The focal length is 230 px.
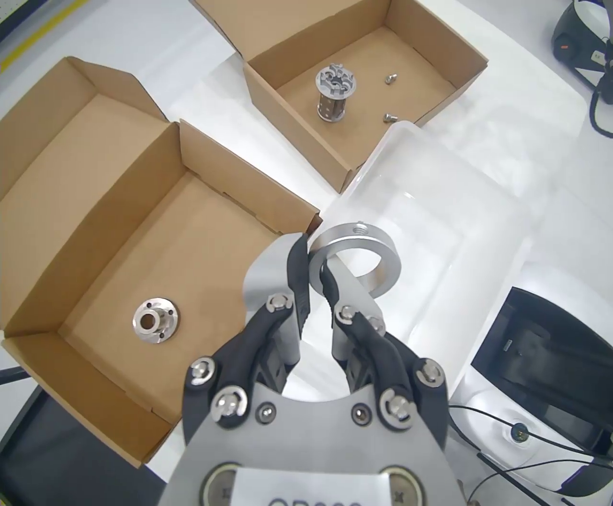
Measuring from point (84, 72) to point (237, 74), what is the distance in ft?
0.734

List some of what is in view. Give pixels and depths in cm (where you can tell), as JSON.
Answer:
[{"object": "clear plastic bin", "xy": [431, 216]}, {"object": "flanged hub", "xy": [153, 319], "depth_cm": 29.4}, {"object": "silver ring collar", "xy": [356, 259]}]

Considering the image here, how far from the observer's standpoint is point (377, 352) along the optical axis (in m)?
0.076

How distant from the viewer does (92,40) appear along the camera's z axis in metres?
0.934

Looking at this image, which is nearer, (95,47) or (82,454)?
(82,454)

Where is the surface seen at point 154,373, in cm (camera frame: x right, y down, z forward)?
(-19.4, 15.5, 29.1)

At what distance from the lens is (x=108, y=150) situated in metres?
0.279

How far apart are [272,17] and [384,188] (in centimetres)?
29.1

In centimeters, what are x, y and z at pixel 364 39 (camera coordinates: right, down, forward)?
(11.3, -39.2, 39.2)

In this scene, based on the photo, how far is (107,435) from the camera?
20.9 cm

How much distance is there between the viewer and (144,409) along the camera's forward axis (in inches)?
10.56

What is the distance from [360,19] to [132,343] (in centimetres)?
60.7

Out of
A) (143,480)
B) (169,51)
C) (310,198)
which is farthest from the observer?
(169,51)

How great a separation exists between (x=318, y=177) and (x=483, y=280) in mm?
263

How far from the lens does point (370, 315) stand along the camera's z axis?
3.68 inches

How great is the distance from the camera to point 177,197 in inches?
13.01

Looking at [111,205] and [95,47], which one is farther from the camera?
[95,47]

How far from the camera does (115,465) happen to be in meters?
0.426
